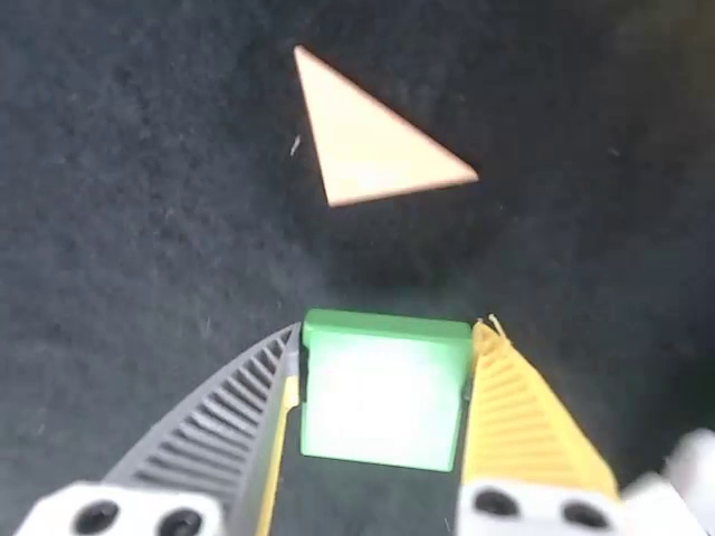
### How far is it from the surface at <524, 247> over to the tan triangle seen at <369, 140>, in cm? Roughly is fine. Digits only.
6

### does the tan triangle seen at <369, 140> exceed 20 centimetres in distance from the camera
no

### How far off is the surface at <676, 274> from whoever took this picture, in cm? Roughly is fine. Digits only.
17

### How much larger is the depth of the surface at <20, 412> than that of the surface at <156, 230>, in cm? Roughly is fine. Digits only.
3

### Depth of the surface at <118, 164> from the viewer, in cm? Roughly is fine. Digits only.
13

